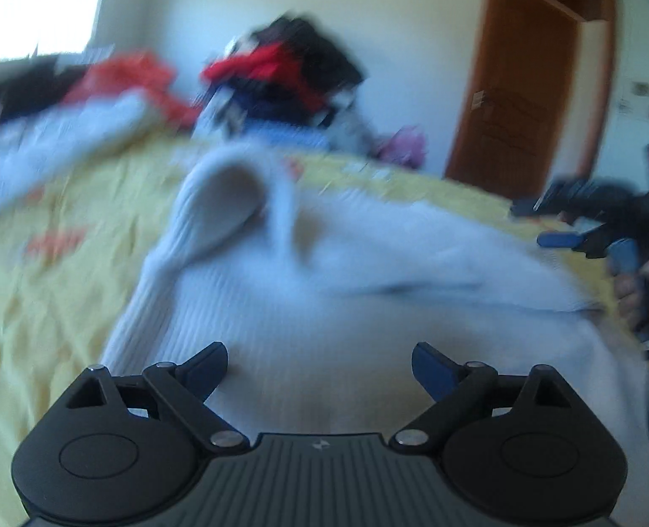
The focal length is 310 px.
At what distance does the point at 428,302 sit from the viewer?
9.27 inches

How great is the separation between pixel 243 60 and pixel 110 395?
5.749 feet

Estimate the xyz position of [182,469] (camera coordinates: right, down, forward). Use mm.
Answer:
(-27, 39, 46)

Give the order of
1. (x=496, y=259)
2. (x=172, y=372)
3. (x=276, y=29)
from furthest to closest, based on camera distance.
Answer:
1. (x=276, y=29)
2. (x=496, y=259)
3. (x=172, y=372)

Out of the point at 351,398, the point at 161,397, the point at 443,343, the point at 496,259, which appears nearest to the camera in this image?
the point at 161,397

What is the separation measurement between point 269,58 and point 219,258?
59.80 inches

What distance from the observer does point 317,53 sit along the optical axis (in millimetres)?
1560

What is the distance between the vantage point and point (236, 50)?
1.630 meters

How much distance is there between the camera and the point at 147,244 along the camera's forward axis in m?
0.237

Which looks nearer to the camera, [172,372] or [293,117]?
[172,372]

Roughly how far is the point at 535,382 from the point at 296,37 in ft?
6.264

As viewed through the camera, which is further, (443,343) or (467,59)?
(467,59)

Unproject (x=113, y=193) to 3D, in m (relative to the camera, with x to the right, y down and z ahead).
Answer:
(-0.246, -0.083, 0.302)

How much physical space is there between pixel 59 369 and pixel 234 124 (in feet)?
2.447

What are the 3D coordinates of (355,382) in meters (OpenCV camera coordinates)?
(0.017, 0.063, 0.159)

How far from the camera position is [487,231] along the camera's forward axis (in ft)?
1.364

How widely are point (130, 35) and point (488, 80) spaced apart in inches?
111.41

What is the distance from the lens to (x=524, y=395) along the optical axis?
69mm

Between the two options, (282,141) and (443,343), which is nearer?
(443,343)

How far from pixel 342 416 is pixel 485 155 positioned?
2.466 meters

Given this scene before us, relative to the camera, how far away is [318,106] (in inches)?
65.16

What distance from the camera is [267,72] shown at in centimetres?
133.9

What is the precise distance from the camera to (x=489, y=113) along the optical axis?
192.0 centimetres
